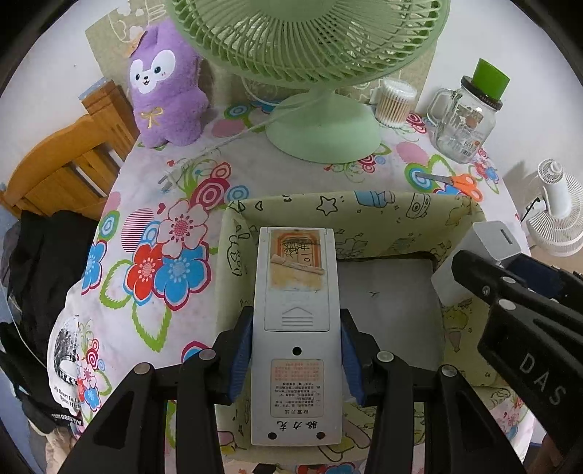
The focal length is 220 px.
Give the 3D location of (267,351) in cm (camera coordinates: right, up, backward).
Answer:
(-1.2, -4.6, -10.0)

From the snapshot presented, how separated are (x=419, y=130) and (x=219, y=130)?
0.347m

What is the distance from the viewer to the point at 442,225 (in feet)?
0.513

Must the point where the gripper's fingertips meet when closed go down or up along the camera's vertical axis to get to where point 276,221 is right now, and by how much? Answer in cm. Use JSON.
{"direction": "up", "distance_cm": 5.7}

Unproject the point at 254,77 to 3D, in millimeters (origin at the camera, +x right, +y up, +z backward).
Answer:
(-38, 169, -162)

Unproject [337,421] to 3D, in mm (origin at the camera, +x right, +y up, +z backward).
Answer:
(21, -81, -85)

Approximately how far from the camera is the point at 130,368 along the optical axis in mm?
180

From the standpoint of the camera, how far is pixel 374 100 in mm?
309

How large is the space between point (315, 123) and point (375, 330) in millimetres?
273

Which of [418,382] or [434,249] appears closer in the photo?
[418,382]

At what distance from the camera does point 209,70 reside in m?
0.266

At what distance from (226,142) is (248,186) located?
10.3 cm

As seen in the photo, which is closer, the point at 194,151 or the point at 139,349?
the point at 139,349

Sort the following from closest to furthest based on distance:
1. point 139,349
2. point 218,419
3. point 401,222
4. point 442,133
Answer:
point 218,419 → point 401,222 → point 139,349 → point 442,133

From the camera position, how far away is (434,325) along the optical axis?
0.619 ft

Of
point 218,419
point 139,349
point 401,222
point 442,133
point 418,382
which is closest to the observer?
point 418,382

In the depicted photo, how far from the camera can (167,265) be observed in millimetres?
227

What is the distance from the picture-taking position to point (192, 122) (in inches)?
10.93

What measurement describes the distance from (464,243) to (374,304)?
113 millimetres

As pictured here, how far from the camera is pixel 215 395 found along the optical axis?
0.061 m

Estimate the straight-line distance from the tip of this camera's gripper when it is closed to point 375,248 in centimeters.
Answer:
9.8

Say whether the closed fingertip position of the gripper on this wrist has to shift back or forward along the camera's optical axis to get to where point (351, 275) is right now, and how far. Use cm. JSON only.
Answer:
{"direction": "forward", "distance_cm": 8.0}

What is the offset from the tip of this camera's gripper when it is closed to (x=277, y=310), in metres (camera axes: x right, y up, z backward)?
(-0.008, 0.007, 0.022)

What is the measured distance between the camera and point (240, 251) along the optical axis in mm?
139

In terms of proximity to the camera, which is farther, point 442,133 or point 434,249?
point 442,133

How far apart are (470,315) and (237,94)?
1.529 ft

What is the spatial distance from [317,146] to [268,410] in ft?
0.947
